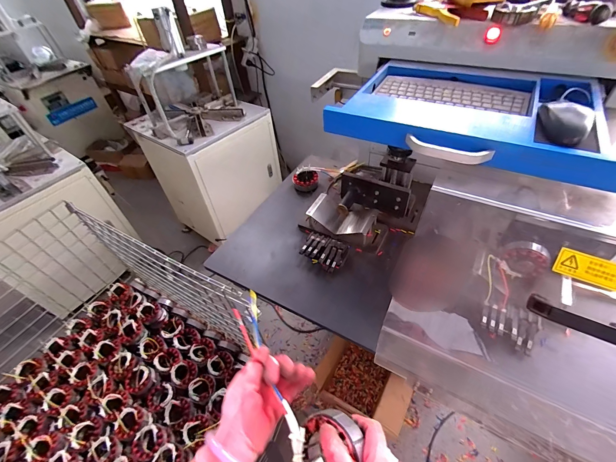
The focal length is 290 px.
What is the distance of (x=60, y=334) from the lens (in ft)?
3.645

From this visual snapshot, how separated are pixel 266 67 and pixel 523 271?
1821mm

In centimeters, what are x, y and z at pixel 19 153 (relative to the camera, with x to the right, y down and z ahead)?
(-135.6, -36.6, 137.8)

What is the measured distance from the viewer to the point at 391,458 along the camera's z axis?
296 millimetres

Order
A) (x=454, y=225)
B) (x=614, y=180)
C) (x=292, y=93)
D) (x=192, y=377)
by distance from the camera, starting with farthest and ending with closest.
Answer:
(x=292, y=93) > (x=192, y=377) > (x=454, y=225) > (x=614, y=180)

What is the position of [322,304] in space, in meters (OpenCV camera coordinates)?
(0.035, 0.175, 0.700)

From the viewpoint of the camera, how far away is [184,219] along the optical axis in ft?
5.770

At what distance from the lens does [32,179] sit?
1.289 metres

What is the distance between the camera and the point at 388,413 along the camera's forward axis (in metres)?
1.082

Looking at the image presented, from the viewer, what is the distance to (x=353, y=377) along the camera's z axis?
1266 mm

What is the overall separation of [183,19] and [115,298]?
58.10 inches

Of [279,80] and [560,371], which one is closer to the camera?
[560,371]

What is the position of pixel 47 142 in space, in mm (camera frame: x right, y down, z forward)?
(-1230, -417, 1384)

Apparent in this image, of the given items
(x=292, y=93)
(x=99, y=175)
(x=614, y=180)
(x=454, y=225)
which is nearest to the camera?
(x=614, y=180)

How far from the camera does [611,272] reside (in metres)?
0.386

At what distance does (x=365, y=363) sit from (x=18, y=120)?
1866 millimetres

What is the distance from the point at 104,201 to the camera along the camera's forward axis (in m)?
1.531

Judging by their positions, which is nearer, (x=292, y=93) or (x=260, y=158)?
(x=260, y=158)

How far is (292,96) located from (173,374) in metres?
1.645

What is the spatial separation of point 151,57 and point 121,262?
0.878 meters

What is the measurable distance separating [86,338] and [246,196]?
38.46 inches

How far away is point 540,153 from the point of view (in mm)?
448

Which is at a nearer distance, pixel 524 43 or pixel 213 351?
pixel 524 43
